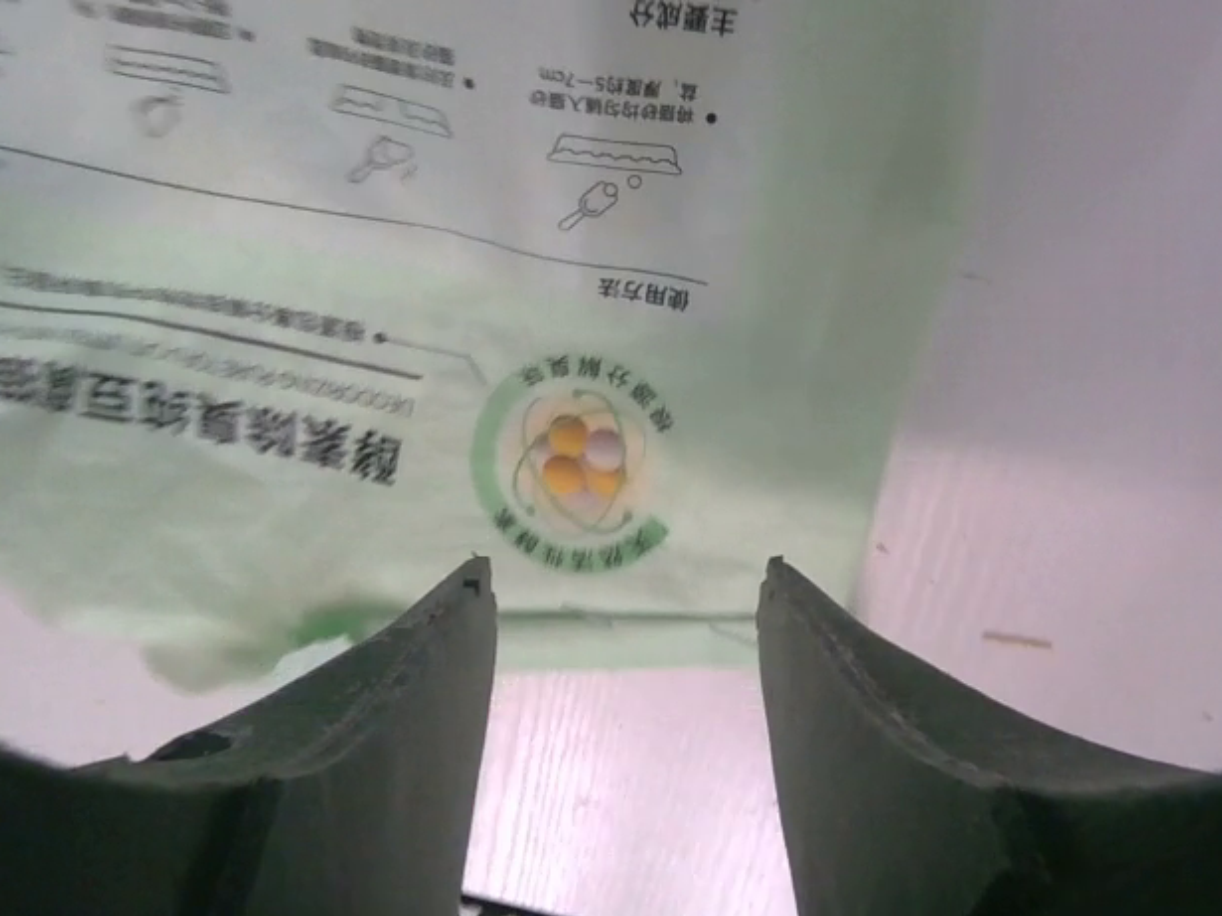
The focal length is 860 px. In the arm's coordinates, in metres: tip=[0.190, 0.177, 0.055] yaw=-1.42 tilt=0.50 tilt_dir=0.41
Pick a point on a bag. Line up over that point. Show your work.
Bag: at (386, 289)
Spot straight below the gripper: (660, 463)
Error right in the picture ≈ -0.062 m
Error up in the picture ≈ 0.038 m
Picture right, in the arm's axes = (cos(yaw), sin(yaw)) = (cos(-1.42), sin(-1.42)) = (0.150, -0.989)
Picture up, in the arm's axes = (-sin(yaw), cos(yaw)) = (0.989, 0.150)
Move = error right × picture right + error up × picture up = -0.062 × (0.150, -0.989) + 0.038 × (0.989, 0.150) = (0.028, 0.067) m
New position = tip + move = (0.190, 0.177) + (0.028, 0.067) = (0.218, 0.244) m
Distance to move = √(0.028² + 0.067²) = 0.073 m
Already lined up (within 0.02 m)? 0.073 ≥ 0.02, so no
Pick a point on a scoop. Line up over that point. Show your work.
Scoop: at (597, 199)
Spot straight below the gripper: (660, 463)
Error right in the picture ≈ -0.012 m
Error up in the picture ≈ 0.059 m
Picture right, in the arm's axes = (cos(yaw), sin(yaw)) = (cos(-1.42), sin(-1.42)) = (0.150, -0.989)
Picture up, in the arm's axes = (-sin(yaw), cos(yaw)) = (0.989, 0.150)
Move = error right × picture right + error up × picture up = -0.012 × (0.150, -0.989) + 0.059 × (0.989, 0.150) = (0.057, 0.021) m
New position = tip + move = (0.190, 0.177) + (0.057, 0.021) = (0.247, 0.198) m
Distance to move = √(0.057² + 0.021²) = 0.061 m
Already lined up (within 0.02 m)? 0.061 ≥ 0.02, so no
